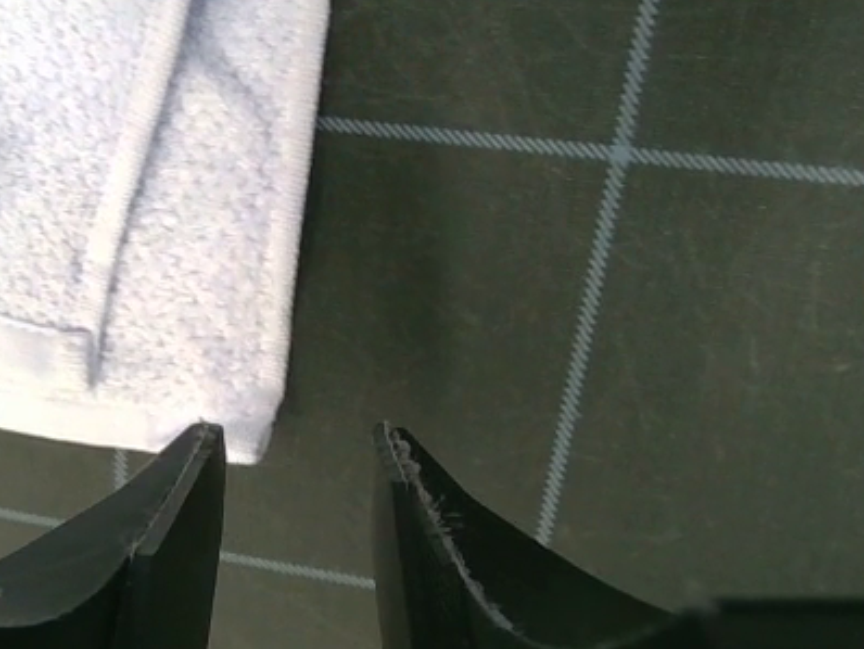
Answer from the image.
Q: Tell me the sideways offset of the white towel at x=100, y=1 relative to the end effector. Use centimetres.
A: Maybe 3.9 centimetres to the left.
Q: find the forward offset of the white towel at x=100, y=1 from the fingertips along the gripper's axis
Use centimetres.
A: Around 7.8 centimetres to go.
